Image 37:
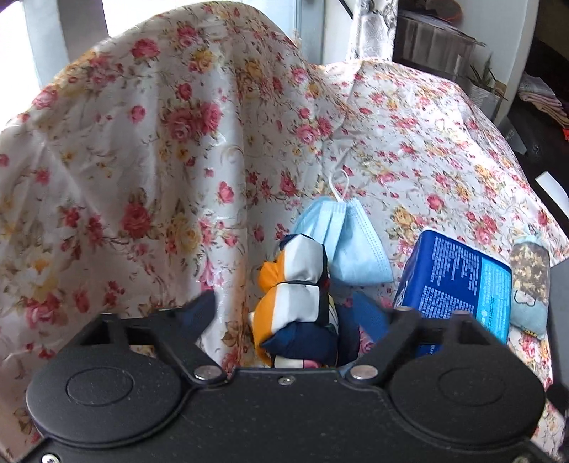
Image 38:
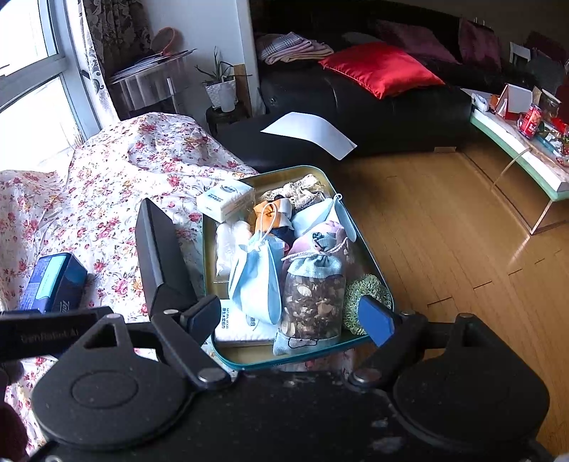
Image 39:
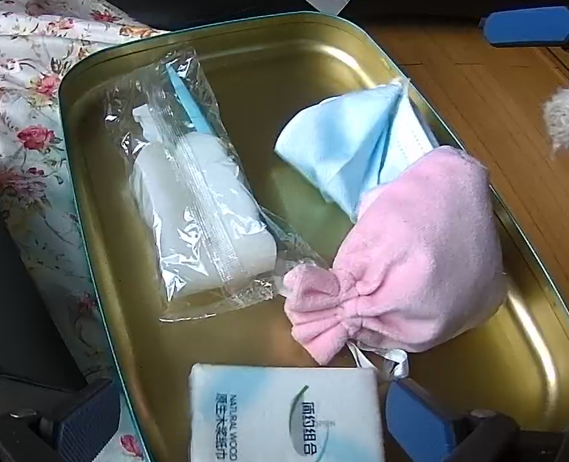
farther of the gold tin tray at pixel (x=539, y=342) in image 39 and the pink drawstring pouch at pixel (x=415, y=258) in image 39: the gold tin tray
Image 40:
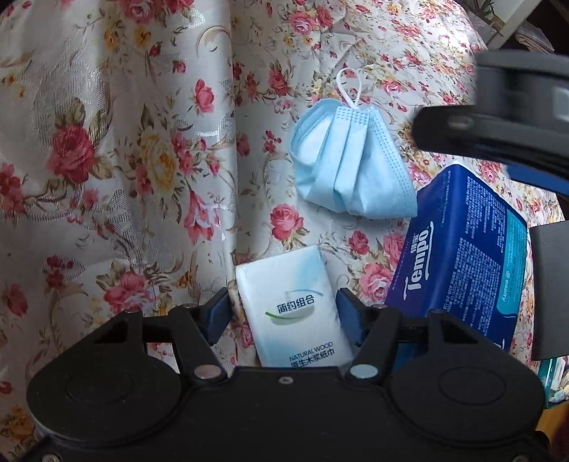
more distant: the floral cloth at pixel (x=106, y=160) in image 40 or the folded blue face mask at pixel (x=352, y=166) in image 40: the folded blue face mask
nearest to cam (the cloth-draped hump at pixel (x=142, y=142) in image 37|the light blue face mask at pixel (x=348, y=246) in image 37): the cloth-draped hump
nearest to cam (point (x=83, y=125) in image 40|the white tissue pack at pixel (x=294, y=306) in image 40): point (x=83, y=125) in image 40
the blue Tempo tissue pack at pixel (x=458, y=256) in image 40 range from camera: 12cm
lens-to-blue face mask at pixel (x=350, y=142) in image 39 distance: 24cm
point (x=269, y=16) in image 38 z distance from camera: 148cm
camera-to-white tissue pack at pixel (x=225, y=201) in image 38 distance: 35cm
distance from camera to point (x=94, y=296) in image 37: 13cm
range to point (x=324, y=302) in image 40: 13cm
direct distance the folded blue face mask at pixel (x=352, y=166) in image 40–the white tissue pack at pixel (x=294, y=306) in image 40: 8cm
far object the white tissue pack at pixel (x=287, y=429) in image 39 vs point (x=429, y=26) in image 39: point (x=429, y=26) in image 39
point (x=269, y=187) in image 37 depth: 25cm
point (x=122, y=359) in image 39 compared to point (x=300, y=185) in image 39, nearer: point (x=122, y=359) in image 39
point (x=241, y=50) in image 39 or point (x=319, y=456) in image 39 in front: point (x=319, y=456) in image 39
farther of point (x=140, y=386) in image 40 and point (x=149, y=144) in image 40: point (x=149, y=144) in image 40
